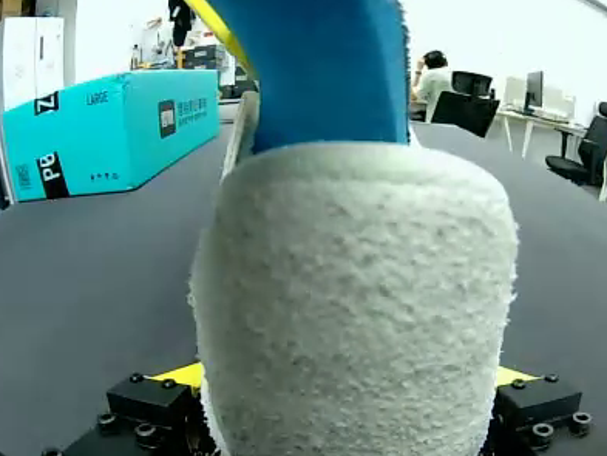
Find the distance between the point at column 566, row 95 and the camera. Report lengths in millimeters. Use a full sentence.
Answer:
The point at column 566, row 95 sits 2641 millimeters from the camera.
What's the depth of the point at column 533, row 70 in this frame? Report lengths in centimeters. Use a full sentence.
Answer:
The point at column 533, row 70 lies at roughly 259.8 centimeters from the camera.
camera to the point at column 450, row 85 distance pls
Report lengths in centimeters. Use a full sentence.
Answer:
Looking through the camera, the point at column 450, row 85 is about 197.1 centimeters away.
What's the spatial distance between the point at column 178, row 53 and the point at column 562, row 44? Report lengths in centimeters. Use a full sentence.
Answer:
The point at column 562, row 44 lies at a distance from the point at column 178, row 53 of about 401.6 centimeters.
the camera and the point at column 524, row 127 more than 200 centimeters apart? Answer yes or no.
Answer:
Yes
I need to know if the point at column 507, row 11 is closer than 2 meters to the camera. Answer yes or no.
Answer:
No
